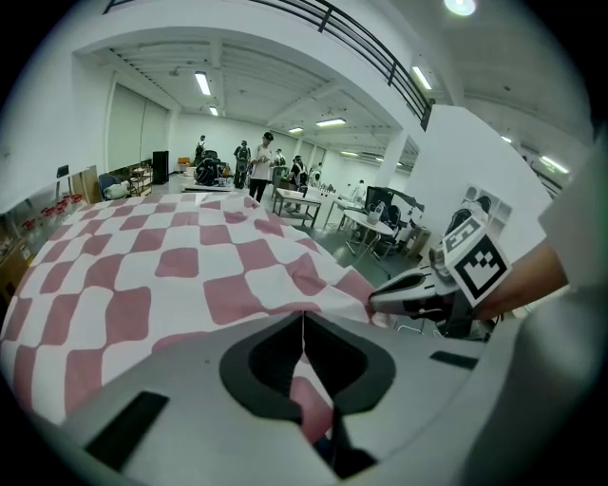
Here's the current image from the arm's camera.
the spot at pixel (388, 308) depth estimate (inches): 6.8
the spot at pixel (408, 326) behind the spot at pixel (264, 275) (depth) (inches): 35.2
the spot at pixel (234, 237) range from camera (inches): 11.6
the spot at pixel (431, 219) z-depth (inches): 94.5
